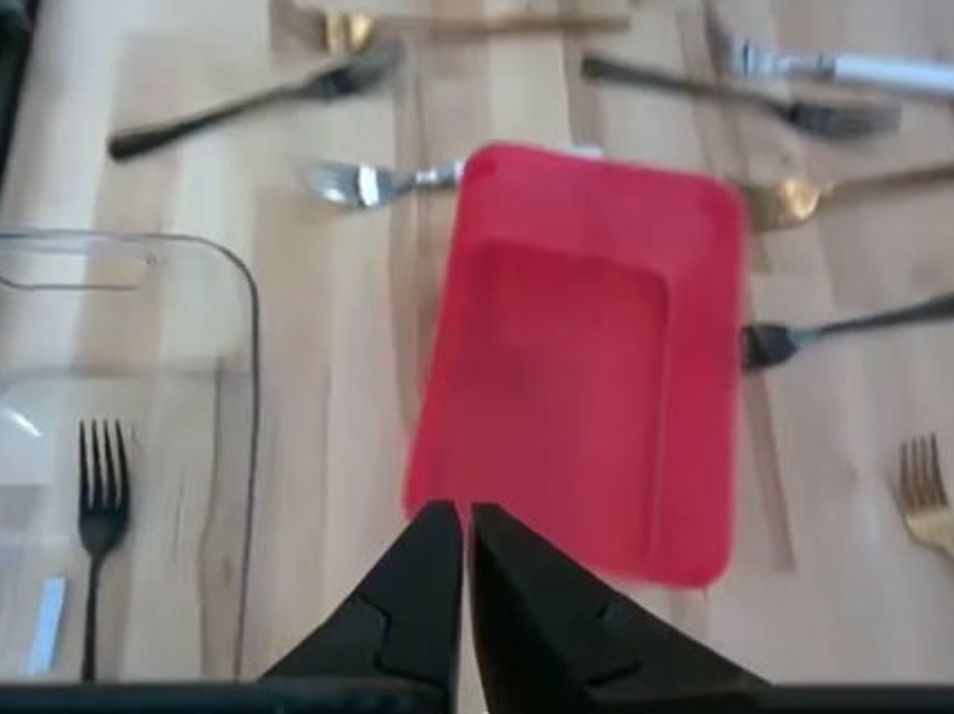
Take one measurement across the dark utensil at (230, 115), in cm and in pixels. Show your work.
Real size ≈ 17.9 cm
Endpoints: (112, 156), (404, 56)
Apparent size = sqrt((404 - 112)^2 + (156 - 56)^2) = 309 px
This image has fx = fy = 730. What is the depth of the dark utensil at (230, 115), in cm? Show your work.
Depth = focal length * real size / apparent size = 730 * 17.9 / 309 = 42.3 cm
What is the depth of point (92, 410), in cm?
35.5
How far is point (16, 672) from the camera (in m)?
0.315
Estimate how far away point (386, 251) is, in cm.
38.5
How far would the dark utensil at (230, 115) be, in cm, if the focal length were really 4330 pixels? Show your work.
Depth = focal length * real size / apparent size = 4330 * 17.9 / 309 = 250.8 cm
